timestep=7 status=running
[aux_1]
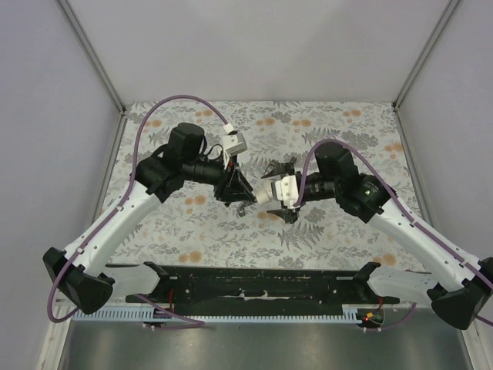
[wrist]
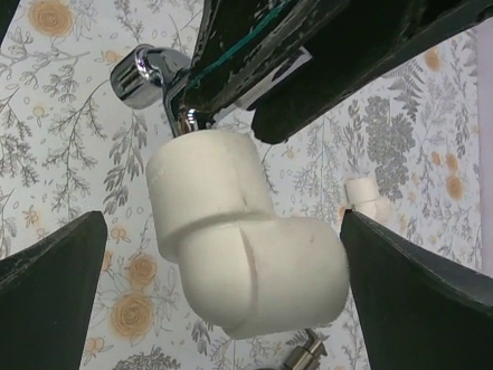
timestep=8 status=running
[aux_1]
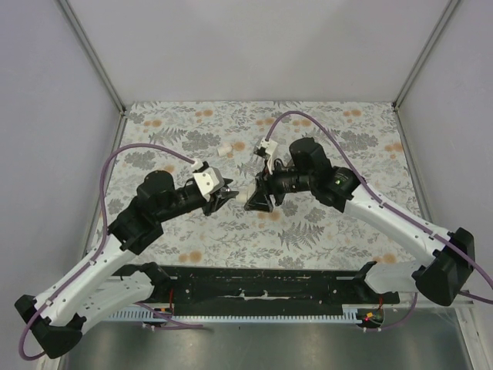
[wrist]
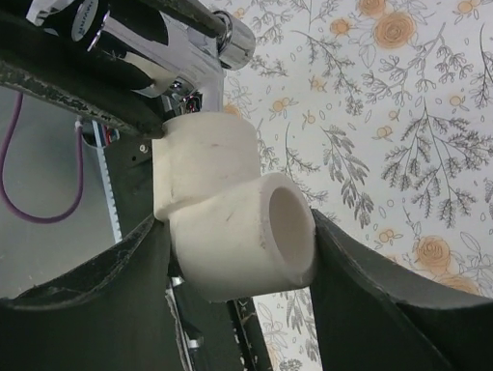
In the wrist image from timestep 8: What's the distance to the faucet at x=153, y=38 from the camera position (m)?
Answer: 0.110
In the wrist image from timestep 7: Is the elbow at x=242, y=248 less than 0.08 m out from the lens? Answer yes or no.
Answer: no
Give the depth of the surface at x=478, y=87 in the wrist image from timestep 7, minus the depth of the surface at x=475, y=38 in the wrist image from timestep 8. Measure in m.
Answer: 0.442
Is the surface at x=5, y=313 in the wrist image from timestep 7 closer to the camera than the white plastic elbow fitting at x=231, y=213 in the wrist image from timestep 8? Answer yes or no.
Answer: yes
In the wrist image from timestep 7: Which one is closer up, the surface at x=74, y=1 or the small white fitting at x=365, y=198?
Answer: surface at x=74, y=1
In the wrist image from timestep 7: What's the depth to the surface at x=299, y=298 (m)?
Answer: 0.118
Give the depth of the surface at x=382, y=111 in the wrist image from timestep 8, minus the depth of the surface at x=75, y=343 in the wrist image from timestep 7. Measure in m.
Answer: 0.250
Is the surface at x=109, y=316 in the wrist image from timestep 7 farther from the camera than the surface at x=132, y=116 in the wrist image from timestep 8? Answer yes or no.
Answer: yes
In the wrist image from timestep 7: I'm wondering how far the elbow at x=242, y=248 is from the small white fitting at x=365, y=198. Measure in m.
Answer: 0.448
